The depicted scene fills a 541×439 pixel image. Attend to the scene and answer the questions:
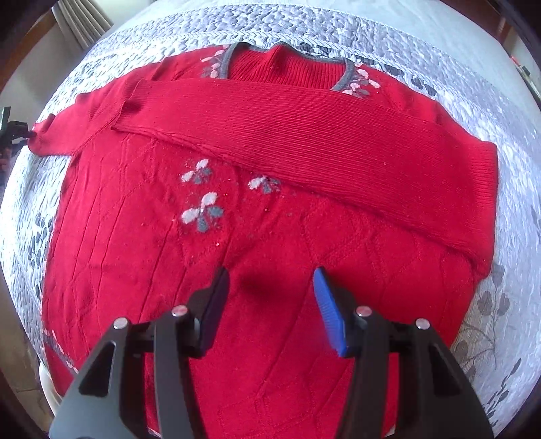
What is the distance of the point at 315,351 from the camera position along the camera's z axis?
0.114m

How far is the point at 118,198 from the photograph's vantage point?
0.507ft

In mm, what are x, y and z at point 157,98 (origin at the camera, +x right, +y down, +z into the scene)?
(-135, -147, 186)

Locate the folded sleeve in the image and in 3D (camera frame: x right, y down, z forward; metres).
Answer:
(304, 135), at (0.026, -0.069, 0.152)

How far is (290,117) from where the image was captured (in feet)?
0.516

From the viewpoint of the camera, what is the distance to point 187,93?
18.1 cm

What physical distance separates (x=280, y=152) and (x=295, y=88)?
82mm

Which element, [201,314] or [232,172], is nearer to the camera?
[201,314]

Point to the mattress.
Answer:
(473,84)

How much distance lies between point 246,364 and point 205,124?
0.632 feet

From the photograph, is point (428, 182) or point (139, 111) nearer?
point (428, 182)

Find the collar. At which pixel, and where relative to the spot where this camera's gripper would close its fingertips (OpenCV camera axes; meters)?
[287,64], offset (0.017, -0.216, 0.055)

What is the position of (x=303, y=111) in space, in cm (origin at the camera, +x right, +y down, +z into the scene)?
(2.8, -9.5, 15.8)

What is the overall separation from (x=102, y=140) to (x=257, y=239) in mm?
232

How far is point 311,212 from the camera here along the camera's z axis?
5.53 inches

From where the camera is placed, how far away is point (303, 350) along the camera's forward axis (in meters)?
0.115

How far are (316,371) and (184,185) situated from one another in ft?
0.556

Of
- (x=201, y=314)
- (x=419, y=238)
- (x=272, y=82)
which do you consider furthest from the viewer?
(x=272, y=82)

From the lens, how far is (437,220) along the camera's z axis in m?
0.122

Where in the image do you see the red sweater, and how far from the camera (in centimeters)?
(236, 270), 13.4 centimeters

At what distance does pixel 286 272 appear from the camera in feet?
0.431
